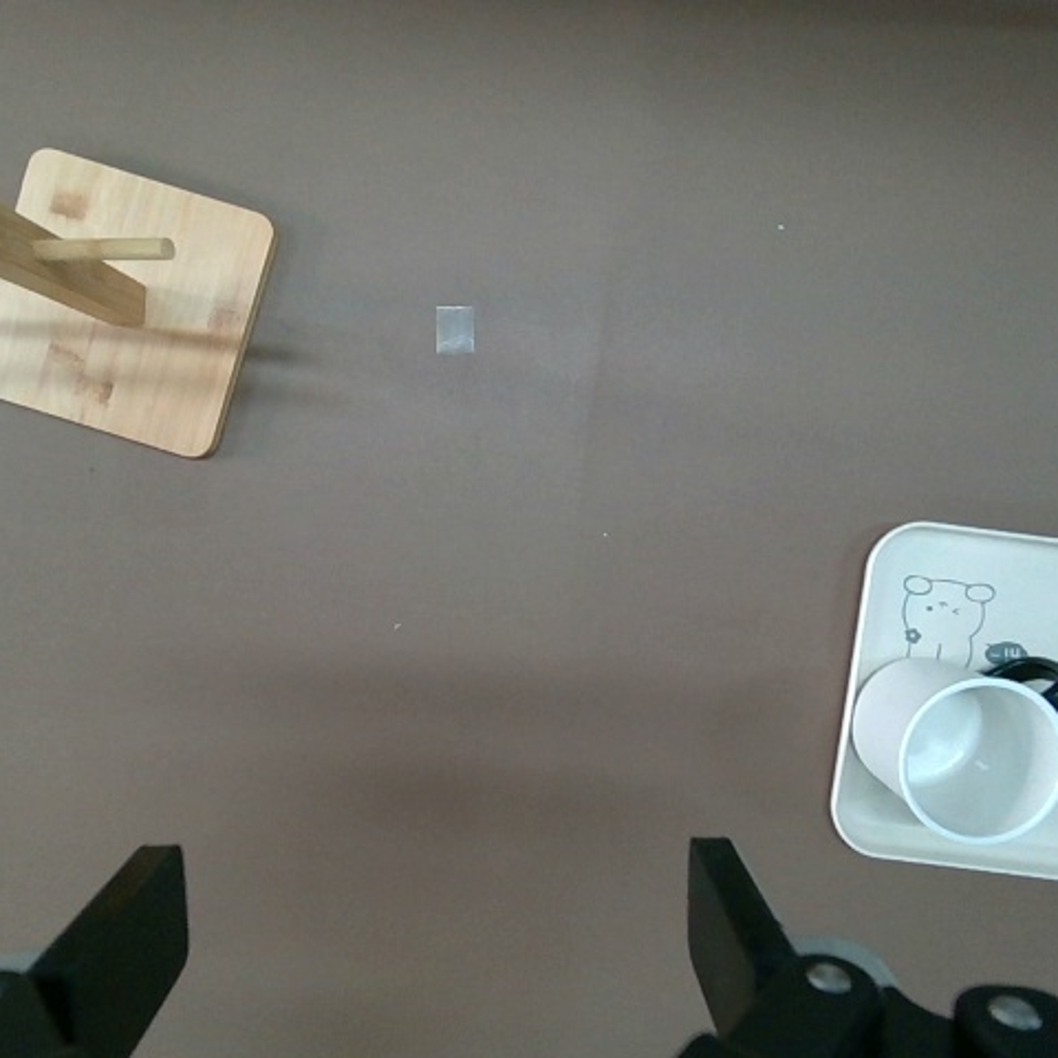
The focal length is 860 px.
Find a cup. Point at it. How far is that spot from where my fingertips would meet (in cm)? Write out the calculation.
Where the fingertips would meet: pixel (442, 861), depth ≈ 16.4 cm
Cup: pixel (966, 743), depth ≈ 55.3 cm
Forward = object depth - fingertip depth = 55.3 - 16.4 = 38.9 cm
Right of the fingertips ≈ 31.7 cm
Down from the fingertips ≈ 7.2 cm
Distance = √(forward² + right² + down²) = √(38.9² + 31.7² + 7.2²) = 50.7 cm
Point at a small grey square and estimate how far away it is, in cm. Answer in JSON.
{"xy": [452, 318], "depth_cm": 54.2}
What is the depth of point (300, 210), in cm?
53.9
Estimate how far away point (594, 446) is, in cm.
54.5
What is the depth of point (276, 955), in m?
0.561
